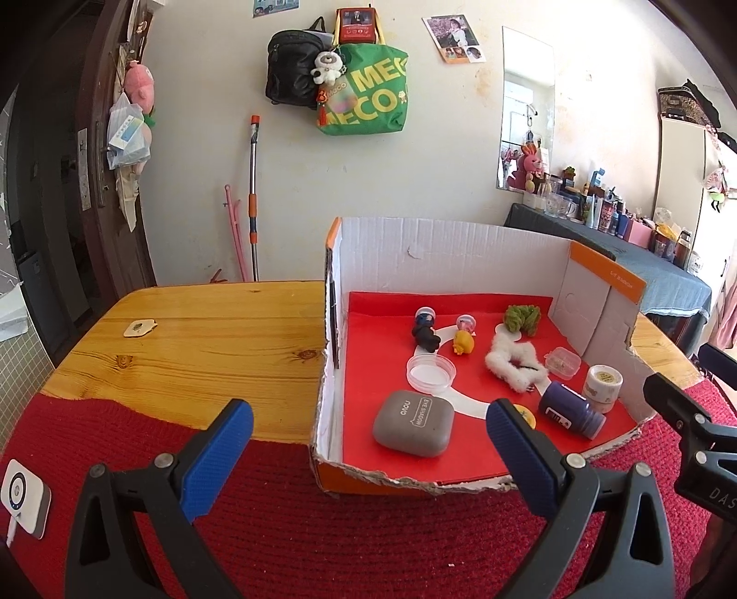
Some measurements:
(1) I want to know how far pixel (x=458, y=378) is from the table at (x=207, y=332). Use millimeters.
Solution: The direct distance between pixel (x=458, y=378) and the table at (x=207, y=332) works out to 271 millimeters.
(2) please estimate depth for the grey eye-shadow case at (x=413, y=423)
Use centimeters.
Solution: From the viewpoint of this photo, the grey eye-shadow case at (x=413, y=423) is 16.3 centimeters away.
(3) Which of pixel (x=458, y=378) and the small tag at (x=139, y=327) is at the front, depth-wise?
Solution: Between pixel (x=458, y=378) and the small tag at (x=139, y=327), the one closer to the camera is pixel (x=458, y=378).
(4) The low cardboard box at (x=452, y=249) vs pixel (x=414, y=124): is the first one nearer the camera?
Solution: yes
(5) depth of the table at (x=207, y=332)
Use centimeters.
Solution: The table at (x=207, y=332) is at a depth of 28.8 centimeters.
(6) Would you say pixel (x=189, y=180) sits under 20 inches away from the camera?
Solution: no
